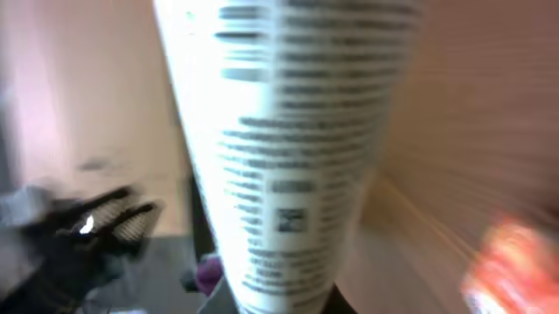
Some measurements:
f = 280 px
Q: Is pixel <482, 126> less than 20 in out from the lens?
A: yes
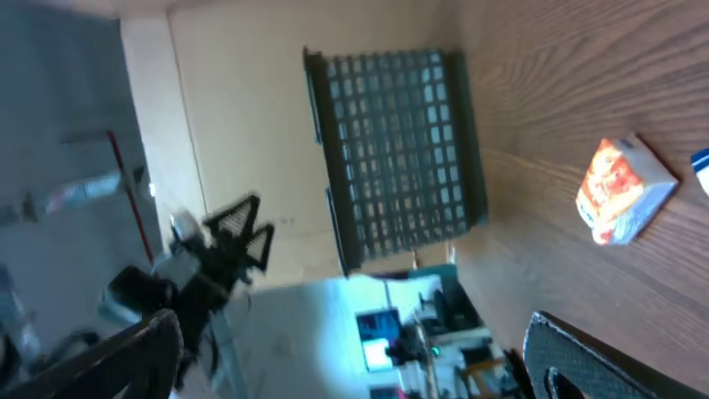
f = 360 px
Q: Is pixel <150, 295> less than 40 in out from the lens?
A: yes
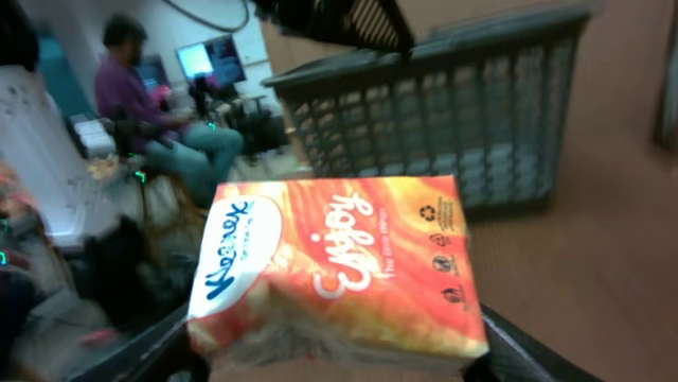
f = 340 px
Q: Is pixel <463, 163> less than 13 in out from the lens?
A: no
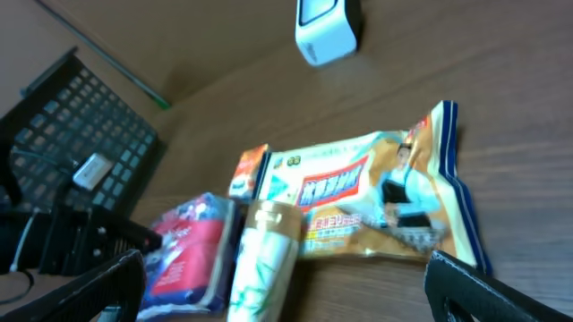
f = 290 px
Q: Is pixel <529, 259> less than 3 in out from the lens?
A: no
